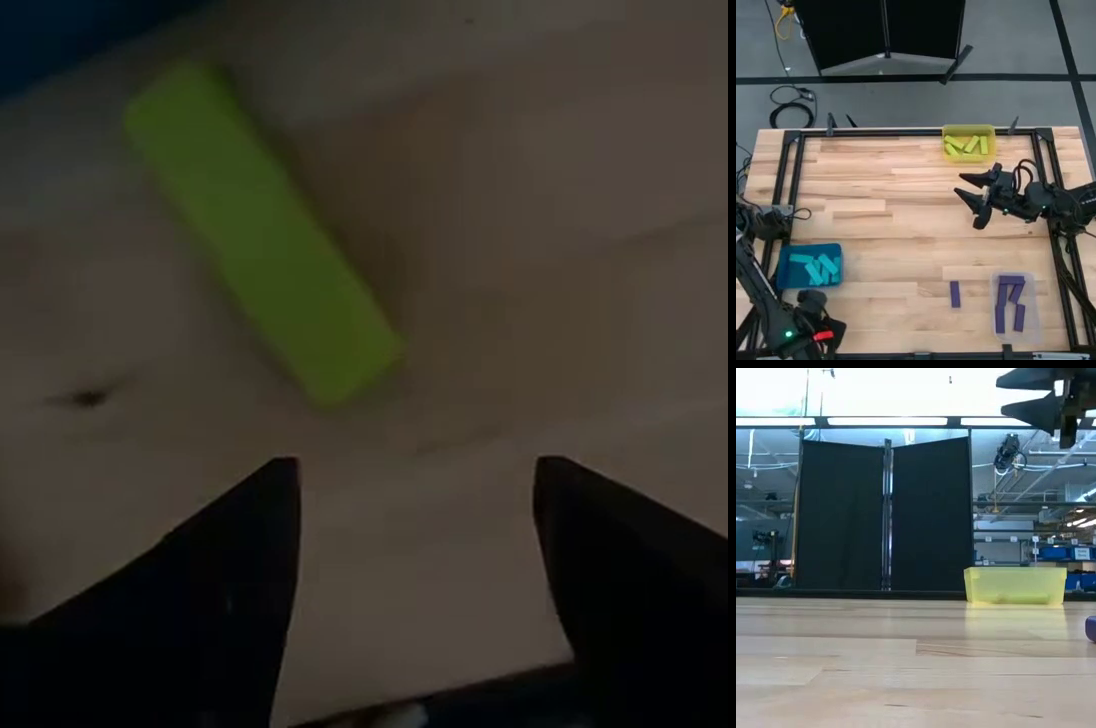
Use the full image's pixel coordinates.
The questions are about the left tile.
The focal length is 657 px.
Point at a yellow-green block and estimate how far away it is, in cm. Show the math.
Pixel: (262, 229)
Edges: (158, 80), (366, 389)
Apparent span = √((366 - 158)² + (389 - 80)²) = 372 px
True span ≈ 8.5 cm
Depth = focal length · true span / apparent span = 657 · 8.5 / 372 = 15.0 cm
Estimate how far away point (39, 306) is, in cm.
17.1
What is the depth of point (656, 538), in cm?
7.3
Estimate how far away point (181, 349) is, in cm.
17.4
